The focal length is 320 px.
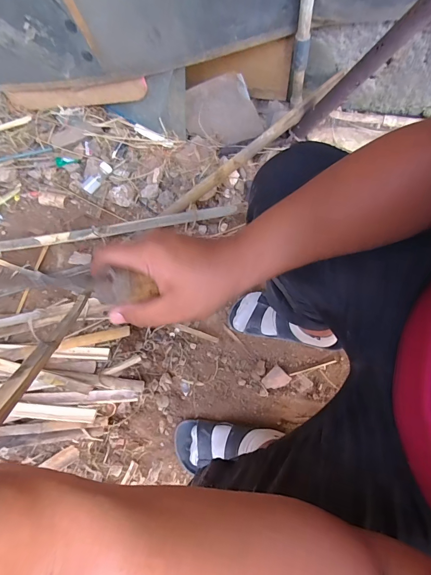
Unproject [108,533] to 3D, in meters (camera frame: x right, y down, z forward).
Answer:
(-0.044, 0.102, 0.146)

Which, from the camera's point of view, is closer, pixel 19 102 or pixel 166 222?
pixel 166 222

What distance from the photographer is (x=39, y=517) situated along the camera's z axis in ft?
0.41

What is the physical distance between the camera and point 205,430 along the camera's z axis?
67.1cm

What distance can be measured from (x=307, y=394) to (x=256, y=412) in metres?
0.12

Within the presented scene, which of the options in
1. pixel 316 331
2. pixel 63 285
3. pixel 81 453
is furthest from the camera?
pixel 63 285

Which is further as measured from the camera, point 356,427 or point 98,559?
point 356,427

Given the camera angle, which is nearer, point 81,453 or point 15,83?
point 81,453

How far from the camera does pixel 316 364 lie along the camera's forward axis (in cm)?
72.2

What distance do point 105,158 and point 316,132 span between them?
591mm

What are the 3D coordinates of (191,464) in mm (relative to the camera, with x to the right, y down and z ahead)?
(-45, 358, 688)

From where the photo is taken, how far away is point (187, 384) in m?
0.73

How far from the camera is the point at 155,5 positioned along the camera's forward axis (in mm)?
641

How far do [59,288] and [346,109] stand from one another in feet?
2.93

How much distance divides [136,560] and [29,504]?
0.05m

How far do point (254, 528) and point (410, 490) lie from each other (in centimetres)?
21.0

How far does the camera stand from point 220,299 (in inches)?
11.09

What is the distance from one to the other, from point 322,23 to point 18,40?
0.71 meters

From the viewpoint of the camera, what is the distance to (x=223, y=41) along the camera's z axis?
693 mm

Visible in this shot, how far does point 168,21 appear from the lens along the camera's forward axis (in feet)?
2.18

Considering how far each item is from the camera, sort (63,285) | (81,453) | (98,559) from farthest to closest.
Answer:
(63,285) > (81,453) > (98,559)

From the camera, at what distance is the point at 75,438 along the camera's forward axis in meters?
0.73

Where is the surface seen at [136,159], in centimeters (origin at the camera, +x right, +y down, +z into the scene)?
(-21.6, -35.9, 89.8)
